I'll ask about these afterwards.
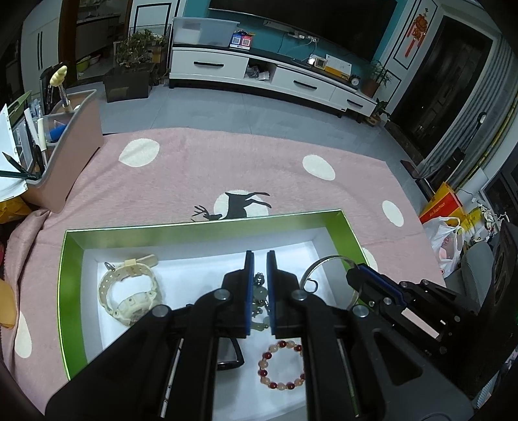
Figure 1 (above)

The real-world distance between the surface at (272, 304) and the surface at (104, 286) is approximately 164 mm.
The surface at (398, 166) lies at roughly 1618 mm from the camera.
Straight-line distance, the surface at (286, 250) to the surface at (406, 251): 267 mm.
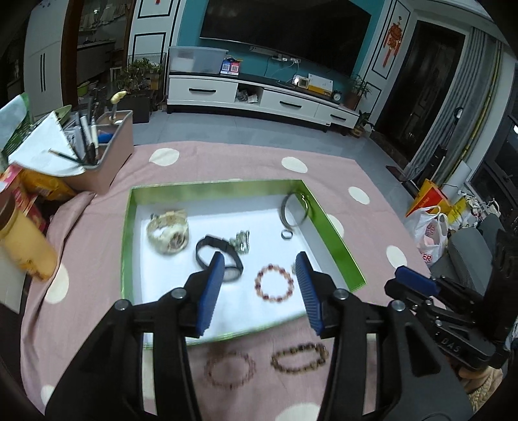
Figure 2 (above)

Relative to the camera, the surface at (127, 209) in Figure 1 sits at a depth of 213 mm.
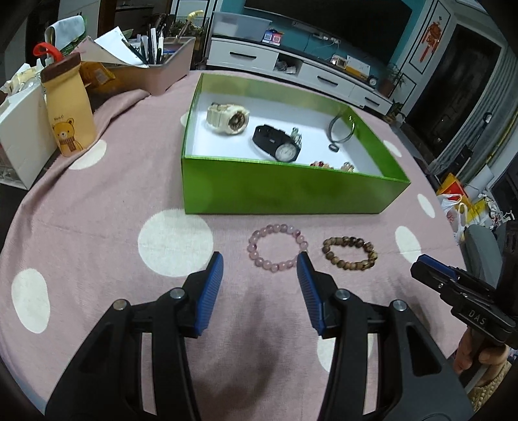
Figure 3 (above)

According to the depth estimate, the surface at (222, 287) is 157 mm from the camera.
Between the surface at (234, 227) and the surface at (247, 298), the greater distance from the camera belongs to the surface at (234, 227).
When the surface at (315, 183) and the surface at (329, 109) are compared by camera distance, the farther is the surface at (329, 109).
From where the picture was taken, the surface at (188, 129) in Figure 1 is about 321 mm away.
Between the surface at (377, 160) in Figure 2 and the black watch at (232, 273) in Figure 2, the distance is 2286 mm.
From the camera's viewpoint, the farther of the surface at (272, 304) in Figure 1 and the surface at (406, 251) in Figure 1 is the surface at (406, 251) in Figure 1.
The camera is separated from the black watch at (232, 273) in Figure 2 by 243 mm.
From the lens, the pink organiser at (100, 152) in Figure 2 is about 277 mm away.
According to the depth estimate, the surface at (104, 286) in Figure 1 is 133 mm from the camera.
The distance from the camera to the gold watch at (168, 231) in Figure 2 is 239 mm.
